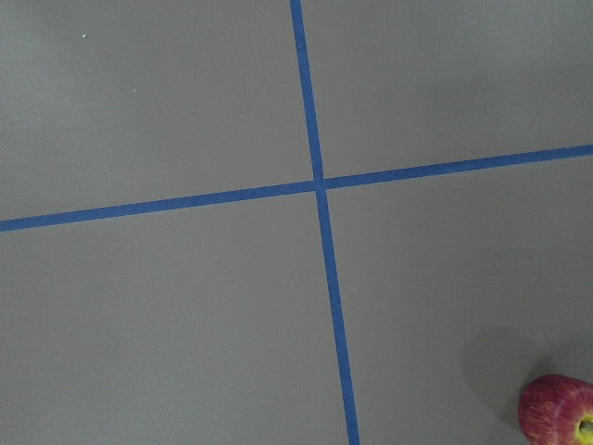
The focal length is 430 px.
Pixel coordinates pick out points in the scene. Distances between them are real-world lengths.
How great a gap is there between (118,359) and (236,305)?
0.118 m

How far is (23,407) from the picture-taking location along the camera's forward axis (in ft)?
1.277

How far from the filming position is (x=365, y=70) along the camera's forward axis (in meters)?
0.400

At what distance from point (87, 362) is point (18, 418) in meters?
0.081

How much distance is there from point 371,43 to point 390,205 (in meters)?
0.153

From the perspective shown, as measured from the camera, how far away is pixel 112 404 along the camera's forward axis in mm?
390

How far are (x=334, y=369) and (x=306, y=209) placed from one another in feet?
0.484

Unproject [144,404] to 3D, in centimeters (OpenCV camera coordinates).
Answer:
(-13.8, 16.4, 39.0)

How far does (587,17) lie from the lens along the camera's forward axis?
403 millimetres

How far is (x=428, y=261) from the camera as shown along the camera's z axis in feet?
1.296

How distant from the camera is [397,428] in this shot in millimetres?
390

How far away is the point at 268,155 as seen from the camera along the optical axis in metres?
0.397

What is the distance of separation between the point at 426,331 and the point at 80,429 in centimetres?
32.8

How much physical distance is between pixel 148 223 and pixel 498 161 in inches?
12.92

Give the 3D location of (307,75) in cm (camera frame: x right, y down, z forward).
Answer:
(1.0, -13.8, 39.9)

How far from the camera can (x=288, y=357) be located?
0.392m

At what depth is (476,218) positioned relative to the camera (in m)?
0.397

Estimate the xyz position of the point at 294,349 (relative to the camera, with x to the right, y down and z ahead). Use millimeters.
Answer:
(-2, 114, 392)
